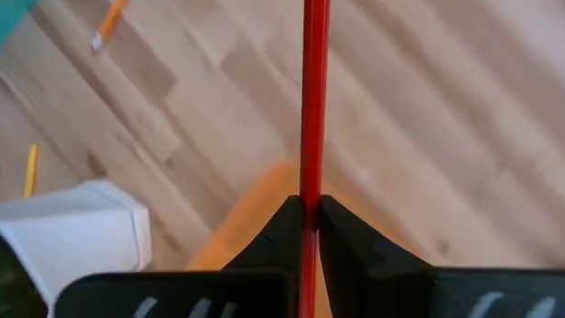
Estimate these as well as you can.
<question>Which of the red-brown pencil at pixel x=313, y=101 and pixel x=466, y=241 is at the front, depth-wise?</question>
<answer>red-brown pencil at pixel x=313, y=101</answer>
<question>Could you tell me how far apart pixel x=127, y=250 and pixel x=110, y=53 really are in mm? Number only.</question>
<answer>220</answer>
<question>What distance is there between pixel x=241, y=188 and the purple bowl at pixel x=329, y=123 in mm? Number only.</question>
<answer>can't see any purple bowl</answer>
